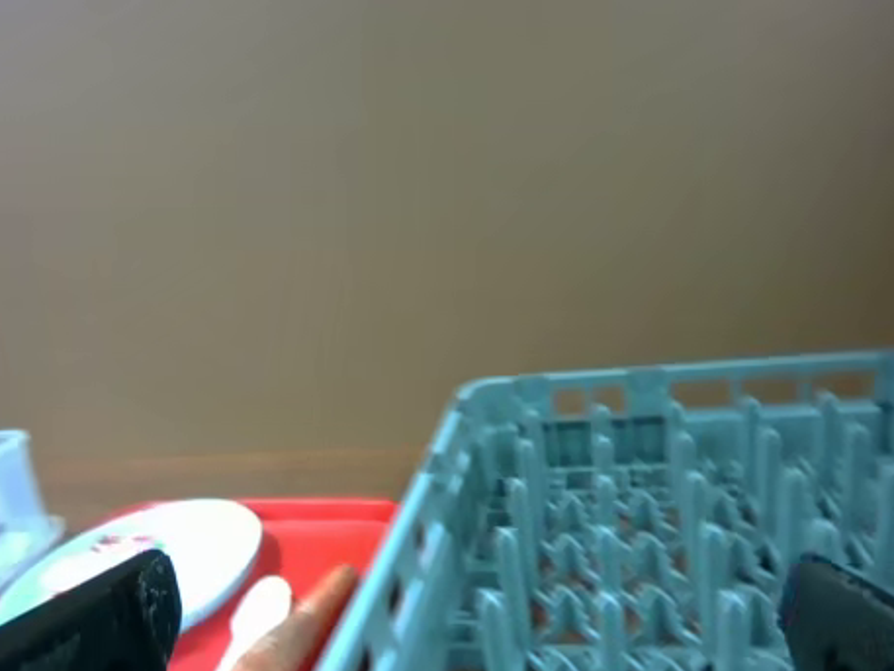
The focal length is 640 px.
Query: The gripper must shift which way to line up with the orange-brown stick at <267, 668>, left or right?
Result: left
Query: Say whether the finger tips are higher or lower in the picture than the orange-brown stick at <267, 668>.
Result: higher
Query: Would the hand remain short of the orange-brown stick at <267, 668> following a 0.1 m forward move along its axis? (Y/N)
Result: Y
